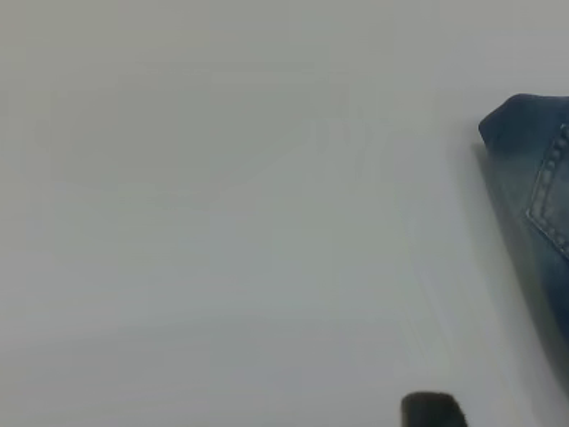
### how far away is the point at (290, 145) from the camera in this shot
~61.3 centimetres

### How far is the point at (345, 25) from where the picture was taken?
~71.3 centimetres

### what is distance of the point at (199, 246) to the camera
~54.9 centimetres

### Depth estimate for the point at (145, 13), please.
~70.6 centimetres

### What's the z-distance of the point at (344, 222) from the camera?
~56.9 centimetres

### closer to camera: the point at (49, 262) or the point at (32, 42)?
the point at (49, 262)

